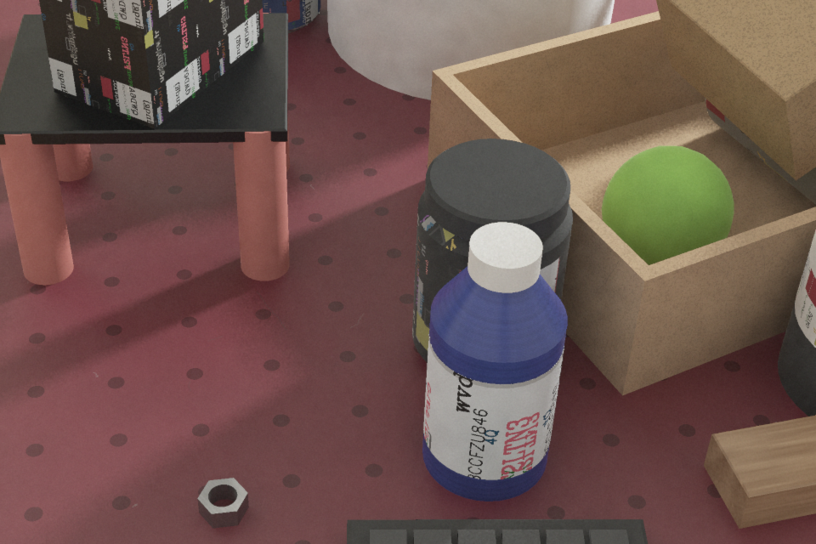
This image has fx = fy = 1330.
Q: I'd like the distance from the camera to the bottle at (493, 369). Use inches. A rough figure will do. Answer in a sentence.
A: From the viewpoint of this photo, the bottle at (493, 369) is 22 in away.
Q: Has the surface at (438, 282) got more than 14 in of space between it and the camera? Yes or no?
A: Yes
Q: Which one is less deep in the scene, the surface at (583, 127) or the surface at (621, 443)? Answer in a sentence.
A: From the camera's viewpoint, the closer of the surface at (583, 127) and the surface at (621, 443) is the surface at (621, 443).
